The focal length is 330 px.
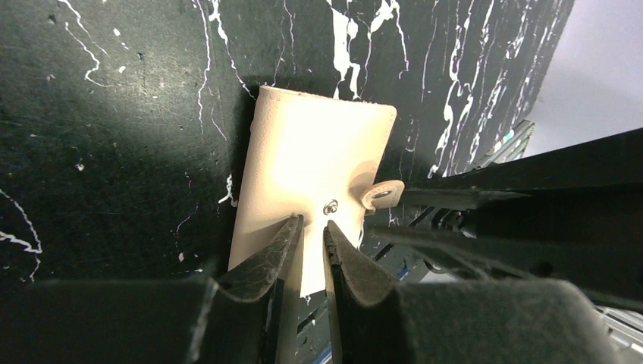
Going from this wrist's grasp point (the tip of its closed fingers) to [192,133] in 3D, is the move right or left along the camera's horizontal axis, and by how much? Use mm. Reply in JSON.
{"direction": "left", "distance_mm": 40}

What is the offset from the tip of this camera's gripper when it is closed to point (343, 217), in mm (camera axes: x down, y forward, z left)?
(-1, 25, -17)

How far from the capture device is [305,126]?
5.13 inches

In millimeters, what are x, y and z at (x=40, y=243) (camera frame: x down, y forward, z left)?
(16, 90, 77)

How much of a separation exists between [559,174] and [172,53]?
0.539 feet

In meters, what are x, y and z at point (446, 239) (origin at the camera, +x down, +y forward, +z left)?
(0.027, 0.166, -0.067)

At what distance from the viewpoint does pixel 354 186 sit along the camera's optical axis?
0.550ft

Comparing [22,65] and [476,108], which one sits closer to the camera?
[22,65]

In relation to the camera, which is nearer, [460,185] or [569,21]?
[460,185]

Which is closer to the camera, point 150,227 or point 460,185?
point 150,227

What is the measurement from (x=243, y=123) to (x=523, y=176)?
0.132 metres

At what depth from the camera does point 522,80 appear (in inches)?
16.96

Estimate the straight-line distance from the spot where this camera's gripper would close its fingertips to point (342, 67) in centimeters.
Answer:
7.5

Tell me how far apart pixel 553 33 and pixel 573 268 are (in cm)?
47.0

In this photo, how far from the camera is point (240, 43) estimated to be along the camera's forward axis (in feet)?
0.366

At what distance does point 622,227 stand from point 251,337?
0.165 metres

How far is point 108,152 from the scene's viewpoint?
0.094m

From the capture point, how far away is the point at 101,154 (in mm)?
93

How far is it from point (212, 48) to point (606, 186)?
164mm

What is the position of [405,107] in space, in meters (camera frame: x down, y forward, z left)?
(-0.052, 0.217, -0.060)

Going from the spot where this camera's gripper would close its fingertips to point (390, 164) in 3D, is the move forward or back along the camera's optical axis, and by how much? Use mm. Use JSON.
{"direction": "forward", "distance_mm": 85}

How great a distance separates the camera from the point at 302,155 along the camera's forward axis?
137 millimetres

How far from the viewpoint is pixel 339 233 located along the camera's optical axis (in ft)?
0.398

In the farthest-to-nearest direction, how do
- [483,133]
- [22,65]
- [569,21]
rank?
[569,21]
[483,133]
[22,65]

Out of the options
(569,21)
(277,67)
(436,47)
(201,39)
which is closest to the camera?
(201,39)

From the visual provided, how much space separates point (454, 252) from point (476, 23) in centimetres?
18.8

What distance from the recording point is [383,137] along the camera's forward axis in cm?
16.3
